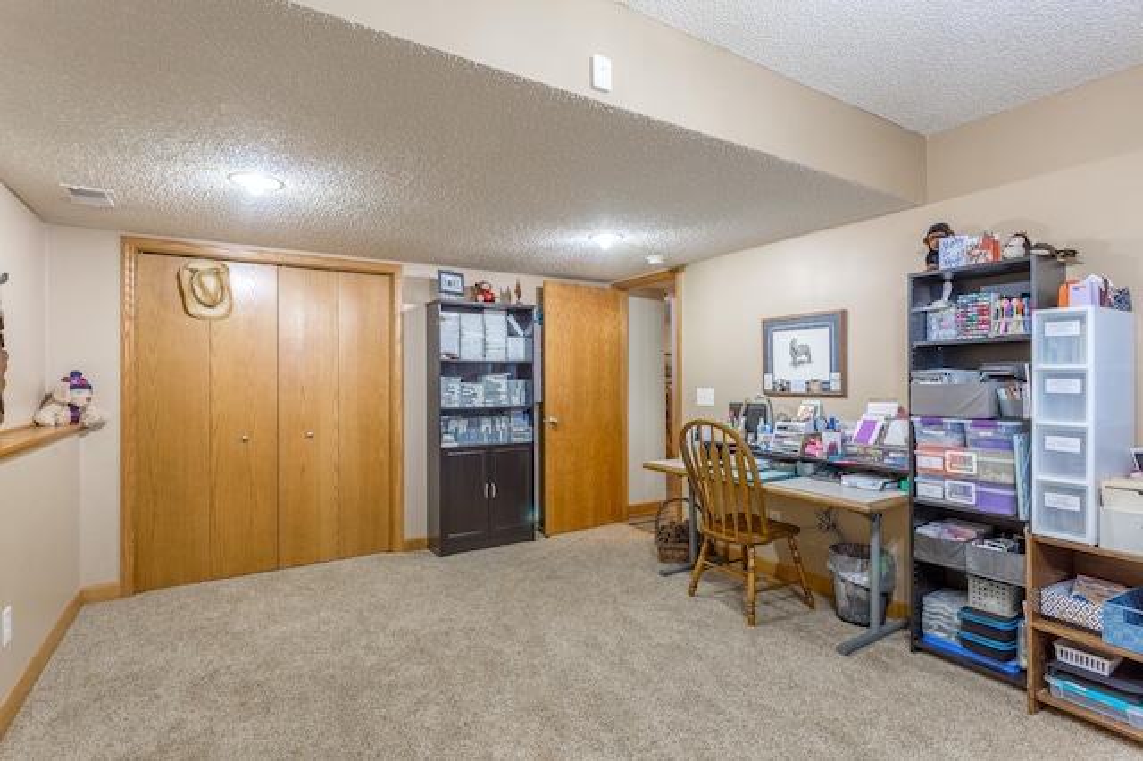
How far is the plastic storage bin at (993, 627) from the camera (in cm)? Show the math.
Endpoints: (959, 618), (1017, 630)
Real size ≈ 24.4 cm
Size in pixels = √((1017 − 959)² + (630 − 618)²) = 59 px
Focal length ≈ 580 px
Depth = focal length × real size / size in pixels = 580 × 24.4 / 59 = 239.9 cm
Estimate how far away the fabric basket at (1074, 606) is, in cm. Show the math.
Endpoints: (1040, 593), (1102, 611)
Real size ≈ 23.8 cm
Size in pixels = √((1102 − 1040)² + (611 − 593)²) = 65 px
Depth = focal length × real size / size in pixels = 580 × 23.8 / 65 = 212.4 cm
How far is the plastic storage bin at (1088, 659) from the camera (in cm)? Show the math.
Endpoints: (1052, 643), (1119, 665)
Real size ≈ 25.3 cm
Size in pixels = √((1119 − 1052)² + (665 − 643)²) = 71 px
Depth = focal length × real size / size in pixels = 580 × 25.3 / 71 = 206.7 cm
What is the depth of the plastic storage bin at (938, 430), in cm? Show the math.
Endpoints: (914, 431), (965, 433)
Real size ≈ 22.6 cm
Size in pixels = √((965 − 914)² + (433 − 431)²) = 51 px
Depth = focal length × real size / size in pixels = 580 × 22.6 / 51 = 257.0 cm
